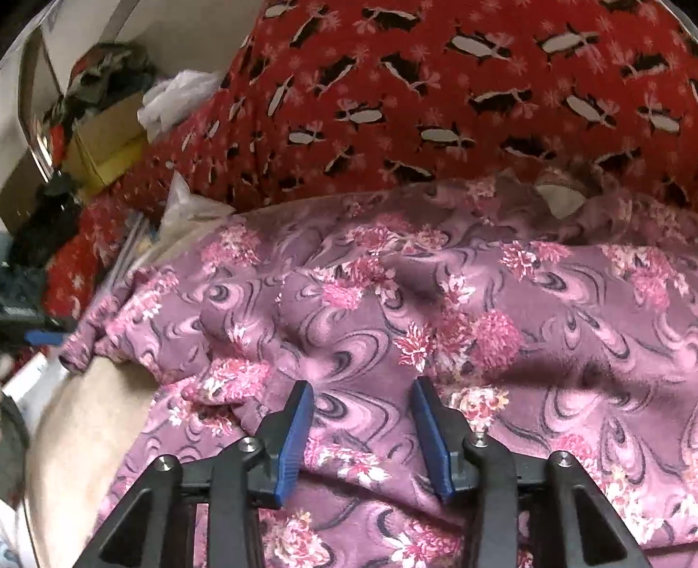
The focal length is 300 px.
| estimated depth of the point at (x=489, y=149) | 24 cm |
| closer to viewer the point at (x=538, y=193) vs the point at (x=424, y=123) | the point at (x=538, y=193) |
| the point at (x=220, y=366) observed depth | 14 cm |
| the point at (x=548, y=127) depth value | 19 cm |
| the point at (x=381, y=414) z distance from camera | 10 cm |
